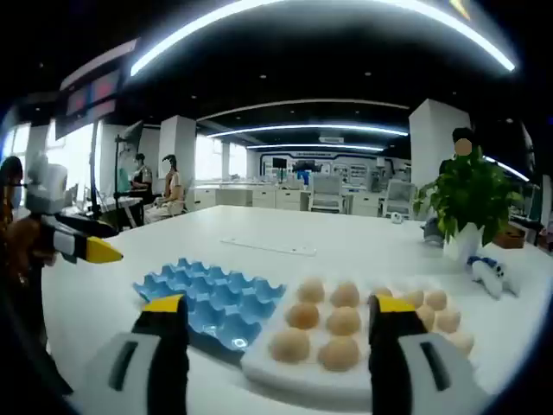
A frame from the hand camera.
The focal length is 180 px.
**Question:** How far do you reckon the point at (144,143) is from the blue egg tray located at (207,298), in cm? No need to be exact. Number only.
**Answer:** 515

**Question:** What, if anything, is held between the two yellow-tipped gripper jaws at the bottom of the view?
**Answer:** Nothing appears to be held.

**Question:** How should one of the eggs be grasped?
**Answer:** Gently, with light, even pressure.

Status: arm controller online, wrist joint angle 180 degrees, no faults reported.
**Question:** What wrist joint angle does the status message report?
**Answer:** 180 degrees.

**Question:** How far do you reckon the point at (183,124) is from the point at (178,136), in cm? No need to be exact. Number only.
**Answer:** 34

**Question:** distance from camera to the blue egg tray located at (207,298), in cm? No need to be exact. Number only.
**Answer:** 21

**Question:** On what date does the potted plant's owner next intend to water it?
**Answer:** The photo does not show when anyone plans to water the plant, so I cannot tell.

